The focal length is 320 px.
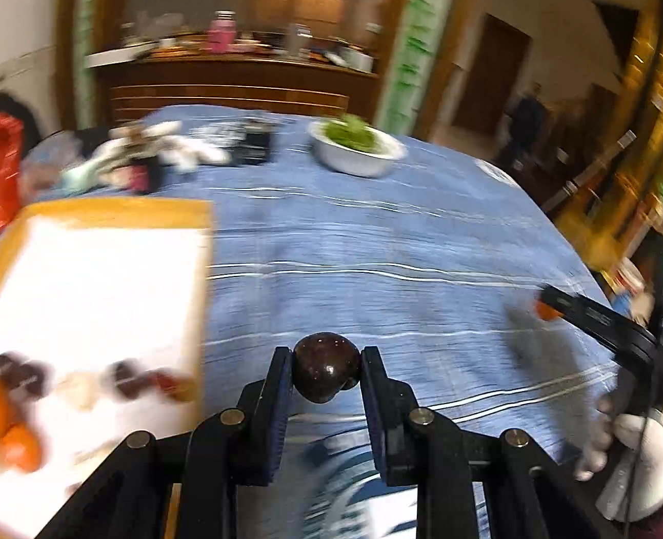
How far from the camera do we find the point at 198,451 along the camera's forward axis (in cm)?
6.0

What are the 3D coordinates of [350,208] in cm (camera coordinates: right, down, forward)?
(2.4, -7.8, 39.9)

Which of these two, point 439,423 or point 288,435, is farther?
point 288,435

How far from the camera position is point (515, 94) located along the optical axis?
3.744m

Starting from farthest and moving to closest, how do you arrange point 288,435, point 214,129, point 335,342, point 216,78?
1. point 216,78
2. point 214,129
3. point 288,435
4. point 335,342

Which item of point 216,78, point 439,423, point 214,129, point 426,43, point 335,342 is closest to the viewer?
point 439,423

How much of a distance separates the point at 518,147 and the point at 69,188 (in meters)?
3.509

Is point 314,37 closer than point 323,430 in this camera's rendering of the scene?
No

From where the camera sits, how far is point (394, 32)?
927 mm

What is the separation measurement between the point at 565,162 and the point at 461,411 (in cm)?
358.6

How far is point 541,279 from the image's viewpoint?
1.257 feet

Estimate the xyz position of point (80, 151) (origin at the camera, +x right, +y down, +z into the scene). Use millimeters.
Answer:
(-863, -413, 776)

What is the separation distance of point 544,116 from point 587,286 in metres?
2.940

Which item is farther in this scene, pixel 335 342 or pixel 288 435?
pixel 288 435

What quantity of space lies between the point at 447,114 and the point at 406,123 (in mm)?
3497

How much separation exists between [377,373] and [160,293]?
216mm

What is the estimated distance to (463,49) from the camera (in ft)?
11.218

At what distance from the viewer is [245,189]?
0.384 meters

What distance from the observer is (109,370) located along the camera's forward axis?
0.180 metres

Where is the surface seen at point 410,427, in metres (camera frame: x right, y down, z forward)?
(0.021, 0.041, 0.072)

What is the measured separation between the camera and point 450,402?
0.223 meters

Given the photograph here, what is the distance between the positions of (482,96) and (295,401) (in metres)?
5.086

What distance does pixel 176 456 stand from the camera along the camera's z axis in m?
0.063
